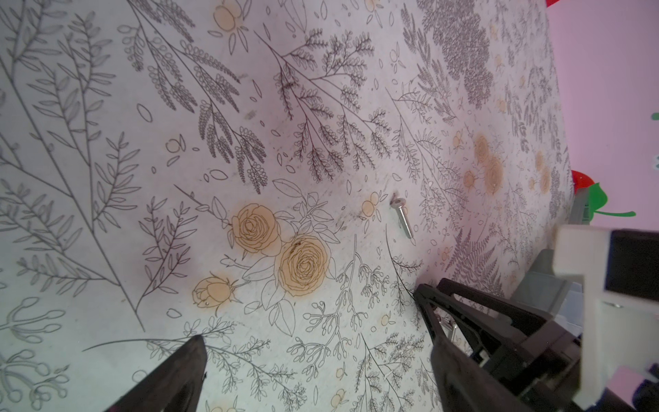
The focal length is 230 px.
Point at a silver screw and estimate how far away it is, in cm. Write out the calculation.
Position in the image: (396, 203)
Edge pixels: (396, 197), (404, 231)
Span in the image = √((404 − 396)² + (231 − 197)²) = 35 px
Physical span ≈ 3.1 cm
Distance from the camera = focal length × physical span ÷ span in the image = 230 × 3.1 ÷ 35 = 20.4 cm
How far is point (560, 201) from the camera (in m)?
0.405
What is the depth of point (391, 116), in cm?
18.6
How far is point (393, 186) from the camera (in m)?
0.193
